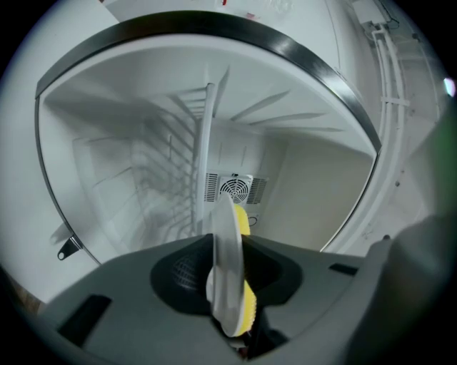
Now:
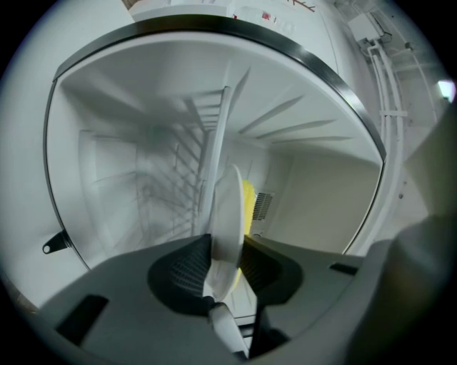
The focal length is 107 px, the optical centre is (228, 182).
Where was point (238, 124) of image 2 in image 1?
[228, 113]
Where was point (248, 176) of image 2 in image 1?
[243, 162]
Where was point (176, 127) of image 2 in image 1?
[166, 118]
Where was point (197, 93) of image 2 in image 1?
[181, 90]
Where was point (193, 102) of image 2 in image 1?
[179, 97]
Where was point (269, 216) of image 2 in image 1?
[264, 200]
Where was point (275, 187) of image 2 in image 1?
[269, 172]
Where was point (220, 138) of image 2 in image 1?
[206, 138]
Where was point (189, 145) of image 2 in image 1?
[182, 136]
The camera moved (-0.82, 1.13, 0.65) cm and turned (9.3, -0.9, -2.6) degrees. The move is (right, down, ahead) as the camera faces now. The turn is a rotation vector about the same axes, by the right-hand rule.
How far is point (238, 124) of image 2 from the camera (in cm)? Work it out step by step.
Same point in image 1: (228, 113)
Lens distortion: too large to triangulate
Depth by eye ≈ 15.7 cm
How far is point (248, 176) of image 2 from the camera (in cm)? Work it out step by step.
Same point in image 1: (243, 162)
Lens distortion: small
With the camera's turn undone = (243, 162) rotated by (-9.3, 0.9, 2.6) degrees = (245, 180)
Disparity in y = 180 − 176 = 4 px, too small to triangulate
Depth by eye ≈ 27.3 cm
